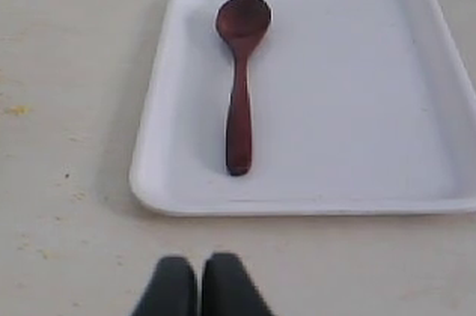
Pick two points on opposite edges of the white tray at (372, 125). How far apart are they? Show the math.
Real size ≈ 19.7 cm
Opposite edges: (146, 99), (475, 93)
Size in the image = sqrt((475 - 146)^2 + (99 - 93)^2) = 329 px
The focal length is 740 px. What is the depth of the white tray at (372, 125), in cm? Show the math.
Depth = focal length * real size / size in the image = 740 * 19.7 / 329 = 44.3 cm
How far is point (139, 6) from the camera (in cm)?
58.9
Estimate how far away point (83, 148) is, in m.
0.45
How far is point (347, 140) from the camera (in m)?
0.43
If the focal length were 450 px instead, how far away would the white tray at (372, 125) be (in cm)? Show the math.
Depth = focal length * real size / size in the image = 450 * 19.7 / 329 = 26.9 cm
